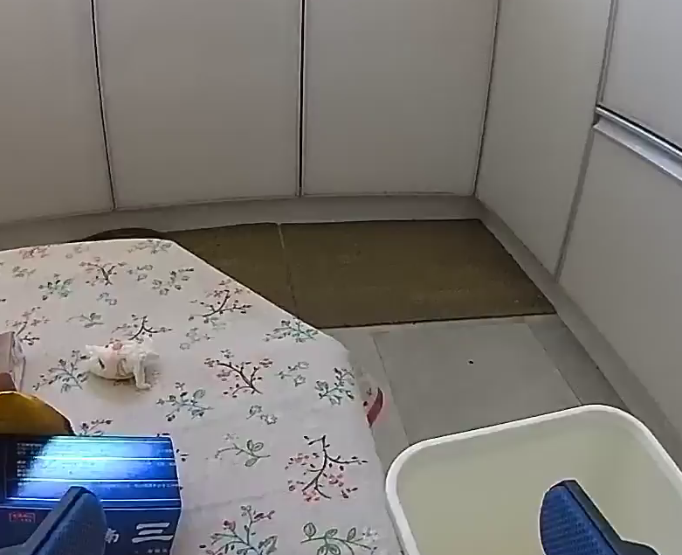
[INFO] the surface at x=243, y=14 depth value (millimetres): 934
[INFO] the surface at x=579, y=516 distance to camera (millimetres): 87
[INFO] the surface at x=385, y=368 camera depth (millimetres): 824
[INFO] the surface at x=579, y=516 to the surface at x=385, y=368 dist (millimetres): 744
